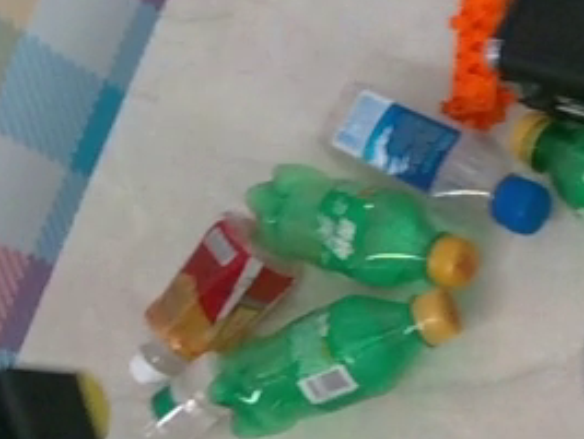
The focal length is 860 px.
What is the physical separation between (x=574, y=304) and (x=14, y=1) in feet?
1.782

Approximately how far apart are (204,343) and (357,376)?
13.1cm

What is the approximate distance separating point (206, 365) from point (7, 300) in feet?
1.058

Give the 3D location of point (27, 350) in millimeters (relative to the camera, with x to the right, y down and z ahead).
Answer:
(-216, 111, 752)

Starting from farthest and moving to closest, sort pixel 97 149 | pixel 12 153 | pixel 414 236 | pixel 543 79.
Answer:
pixel 97 149 → pixel 12 153 → pixel 414 236 → pixel 543 79

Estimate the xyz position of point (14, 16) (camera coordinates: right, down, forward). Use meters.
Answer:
(-0.226, -0.167, 0.776)

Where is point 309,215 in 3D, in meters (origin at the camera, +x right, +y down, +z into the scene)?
(0.012, -0.002, 0.527)

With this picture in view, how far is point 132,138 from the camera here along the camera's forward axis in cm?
76.6

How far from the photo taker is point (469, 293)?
0.508m

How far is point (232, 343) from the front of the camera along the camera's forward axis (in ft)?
1.917

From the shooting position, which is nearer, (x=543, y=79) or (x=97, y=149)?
(x=543, y=79)

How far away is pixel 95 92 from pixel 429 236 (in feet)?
1.487

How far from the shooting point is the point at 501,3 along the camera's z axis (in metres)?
0.548

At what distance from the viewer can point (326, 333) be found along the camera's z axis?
0.488 meters

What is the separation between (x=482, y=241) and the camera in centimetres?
51.4

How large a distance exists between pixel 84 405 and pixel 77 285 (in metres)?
0.358

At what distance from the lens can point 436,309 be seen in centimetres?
46.8

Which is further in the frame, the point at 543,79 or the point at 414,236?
the point at 414,236

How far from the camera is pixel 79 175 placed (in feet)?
2.771

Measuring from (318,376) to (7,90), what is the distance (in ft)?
1.424

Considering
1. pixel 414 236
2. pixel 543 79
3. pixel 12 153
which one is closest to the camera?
pixel 543 79

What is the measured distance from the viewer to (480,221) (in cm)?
50.1

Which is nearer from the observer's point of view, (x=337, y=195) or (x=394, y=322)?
(x=394, y=322)
